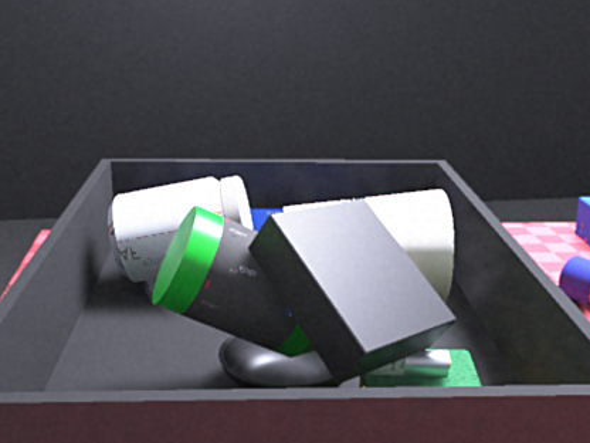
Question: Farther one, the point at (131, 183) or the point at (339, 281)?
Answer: The farther one is the point at (131, 183).

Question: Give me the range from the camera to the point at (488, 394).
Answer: About 333 mm.

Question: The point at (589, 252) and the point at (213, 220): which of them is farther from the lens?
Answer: It's the point at (589, 252).

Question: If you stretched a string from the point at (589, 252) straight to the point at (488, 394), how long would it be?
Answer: Approximately 425 mm.

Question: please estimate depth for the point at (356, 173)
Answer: The camera is 706 mm from the point at (356, 173).

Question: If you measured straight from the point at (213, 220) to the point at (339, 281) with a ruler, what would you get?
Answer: I'd say 78 mm.

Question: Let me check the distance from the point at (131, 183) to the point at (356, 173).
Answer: About 196 mm, straight-line.

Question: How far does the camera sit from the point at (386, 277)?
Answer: Its depth is about 419 mm.

